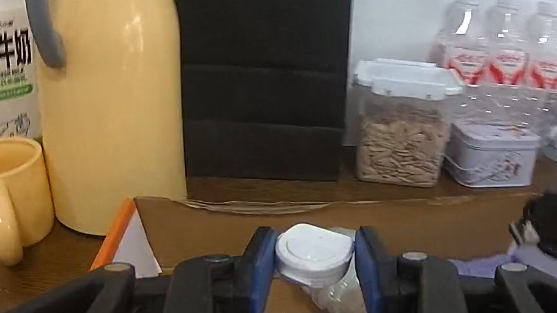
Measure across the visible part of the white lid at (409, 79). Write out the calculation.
Actual size ≈ 11.8 cm
Edge pixels: (355, 74), (462, 84)
Size in pixels = √((462 - 355)² + (84 - 74)²) = 107 px
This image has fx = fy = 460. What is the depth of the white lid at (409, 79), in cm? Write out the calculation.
Depth = focal length × actual size / size in pixels = 460 × 11.8 / 107 = 50.7 cm
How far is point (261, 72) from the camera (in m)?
0.482
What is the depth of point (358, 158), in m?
0.512
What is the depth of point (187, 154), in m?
0.503
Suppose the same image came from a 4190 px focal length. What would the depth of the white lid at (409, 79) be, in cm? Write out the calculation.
Depth = focal length × actual size / size in pixels = 4190 × 11.8 / 107 = 462.1 cm
